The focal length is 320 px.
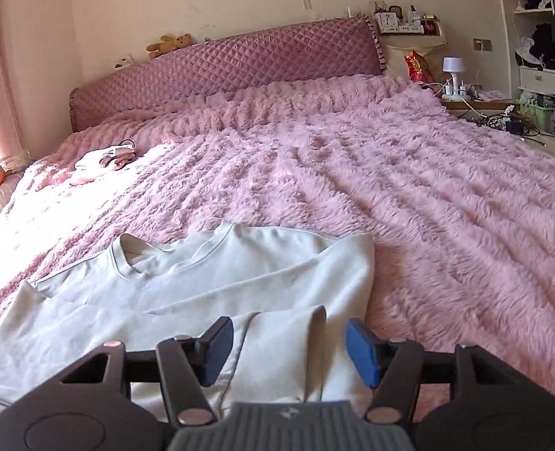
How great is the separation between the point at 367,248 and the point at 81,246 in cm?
50.1

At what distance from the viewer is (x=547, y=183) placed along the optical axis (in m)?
0.388

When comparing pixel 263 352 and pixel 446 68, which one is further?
pixel 446 68

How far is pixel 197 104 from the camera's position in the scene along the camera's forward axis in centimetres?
169.3

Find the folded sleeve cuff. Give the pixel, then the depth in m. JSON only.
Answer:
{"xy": [290, 337], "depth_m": 0.241}

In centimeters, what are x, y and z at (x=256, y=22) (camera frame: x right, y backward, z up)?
(-15.2, -185.4, 137.1)

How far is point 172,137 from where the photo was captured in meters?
1.434

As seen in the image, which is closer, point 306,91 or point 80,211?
point 80,211

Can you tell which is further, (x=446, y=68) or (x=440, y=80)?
(x=440, y=80)

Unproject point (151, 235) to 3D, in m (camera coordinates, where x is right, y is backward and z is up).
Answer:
(-0.207, -0.498, -0.013)

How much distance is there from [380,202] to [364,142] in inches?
16.39

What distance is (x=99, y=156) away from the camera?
3.971 ft

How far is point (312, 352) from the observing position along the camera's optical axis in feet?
0.747

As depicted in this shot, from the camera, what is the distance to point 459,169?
0.500 meters

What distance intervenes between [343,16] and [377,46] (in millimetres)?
402

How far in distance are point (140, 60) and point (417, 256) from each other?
2333 millimetres

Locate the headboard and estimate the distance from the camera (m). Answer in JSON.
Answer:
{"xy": [226, 66], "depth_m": 1.739}

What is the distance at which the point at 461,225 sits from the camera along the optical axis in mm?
331

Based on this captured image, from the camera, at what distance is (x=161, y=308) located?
0.309m
